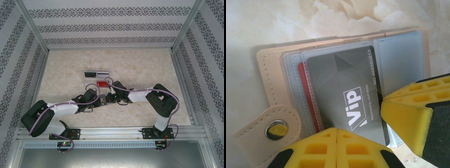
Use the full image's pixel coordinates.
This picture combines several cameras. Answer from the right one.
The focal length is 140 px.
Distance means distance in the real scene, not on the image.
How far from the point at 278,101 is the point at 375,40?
0.084 metres

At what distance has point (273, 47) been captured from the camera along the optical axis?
0.276ft

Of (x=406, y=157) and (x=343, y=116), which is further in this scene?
(x=406, y=157)

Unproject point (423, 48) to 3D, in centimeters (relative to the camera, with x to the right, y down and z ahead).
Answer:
(10.0, -4.2, 15.5)

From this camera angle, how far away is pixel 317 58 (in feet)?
0.287

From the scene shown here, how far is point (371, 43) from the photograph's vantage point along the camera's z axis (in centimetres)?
10.6

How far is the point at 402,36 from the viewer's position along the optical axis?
123mm

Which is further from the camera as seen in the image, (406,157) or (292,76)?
(406,157)

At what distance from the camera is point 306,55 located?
8.5 cm

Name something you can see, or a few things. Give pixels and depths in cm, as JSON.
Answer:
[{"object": "card holder", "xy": [265, 66], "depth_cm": 8.2}]

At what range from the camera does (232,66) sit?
7.5 cm

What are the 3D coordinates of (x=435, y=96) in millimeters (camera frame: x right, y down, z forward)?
(65, 7, 89)

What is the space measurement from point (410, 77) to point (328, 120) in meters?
0.093

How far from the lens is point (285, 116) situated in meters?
0.084

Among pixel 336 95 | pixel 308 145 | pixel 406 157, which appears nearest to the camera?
pixel 308 145

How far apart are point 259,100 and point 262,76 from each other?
0.014 meters

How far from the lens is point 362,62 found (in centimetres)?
10.2

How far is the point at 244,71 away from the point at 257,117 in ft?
0.090
